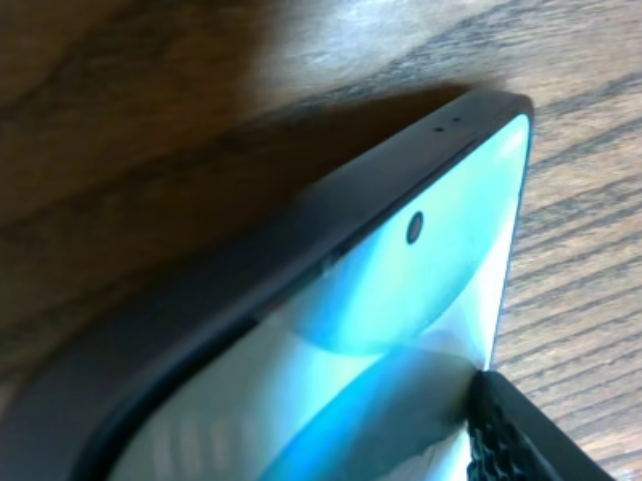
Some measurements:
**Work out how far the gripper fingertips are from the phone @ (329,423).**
2.6 centimeters

